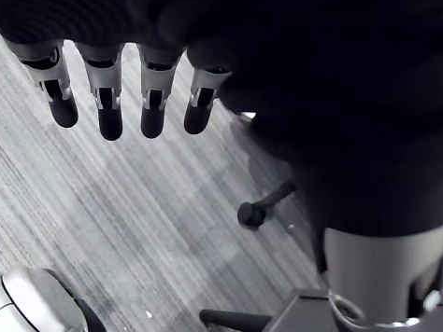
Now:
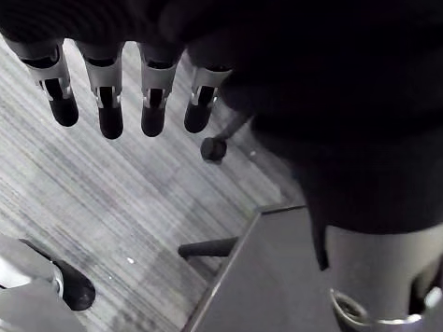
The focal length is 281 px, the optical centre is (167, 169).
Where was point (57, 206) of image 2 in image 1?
[88, 243]
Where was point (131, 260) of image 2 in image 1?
[149, 314]
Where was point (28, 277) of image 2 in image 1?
[62, 326]
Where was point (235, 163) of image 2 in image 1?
[271, 233]
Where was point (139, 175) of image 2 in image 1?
[172, 226]
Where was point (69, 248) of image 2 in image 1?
[91, 288]
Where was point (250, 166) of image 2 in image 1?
[287, 239]
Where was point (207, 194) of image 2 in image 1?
[239, 260]
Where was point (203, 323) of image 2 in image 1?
out of view
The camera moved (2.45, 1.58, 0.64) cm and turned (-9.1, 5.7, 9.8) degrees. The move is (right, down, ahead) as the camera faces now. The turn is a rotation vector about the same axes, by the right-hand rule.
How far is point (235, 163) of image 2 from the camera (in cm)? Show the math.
Match in image 1: (271, 233)
Lens distortion: small
Without the rotation = (271, 233) rotated by (9.1, -5.7, -9.8) degrees = (244, 171)
Shift in x = 244 - 235 = 9 px, too small to triangulate
Depth by eye ≈ 76.3 cm
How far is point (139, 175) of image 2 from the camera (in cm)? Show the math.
Match in image 1: (172, 226)
Lens distortion: small
Without the rotation = (172, 226) rotated by (9.1, -5.7, -9.8) degrees = (150, 182)
Shift in x = 150 - 139 = 11 px
Pixels from centre = 150 - 167 = -17 px
Depth = (focal length × move right - pixels from centre × move ahead) / shift = (281 × 2.45 - (-17) × 0.64) / 11 = (688.45 - (-10.88)) / 11 = 699.33 / 11 = 63.6 cm
